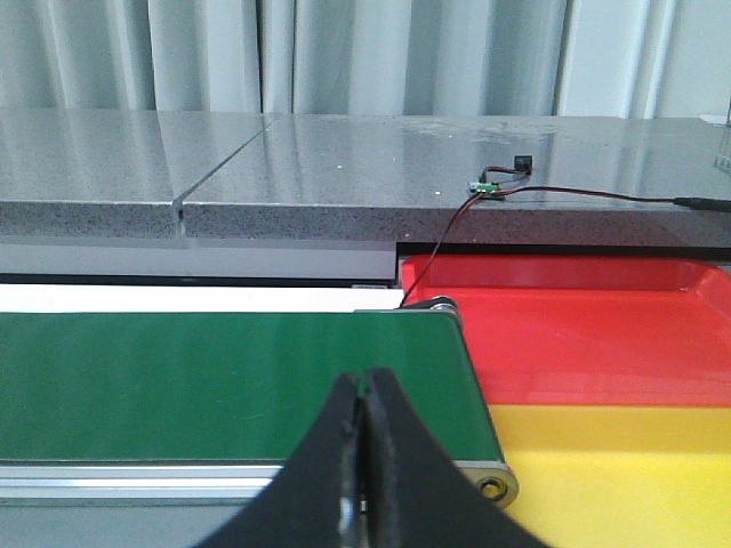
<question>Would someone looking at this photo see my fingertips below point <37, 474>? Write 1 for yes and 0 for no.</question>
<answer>0.</answer>
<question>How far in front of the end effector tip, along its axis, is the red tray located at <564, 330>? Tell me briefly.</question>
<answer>36.9 cm more.</answer>
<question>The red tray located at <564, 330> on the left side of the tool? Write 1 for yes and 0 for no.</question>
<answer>0</answer>
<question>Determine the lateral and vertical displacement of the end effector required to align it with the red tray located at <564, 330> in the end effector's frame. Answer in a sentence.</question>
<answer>The gripper should go 18.2 cm to the right and 17.2 cm down.</answer>
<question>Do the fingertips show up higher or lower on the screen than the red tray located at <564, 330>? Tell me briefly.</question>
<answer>The fingertips are lower in the photo.</answer>
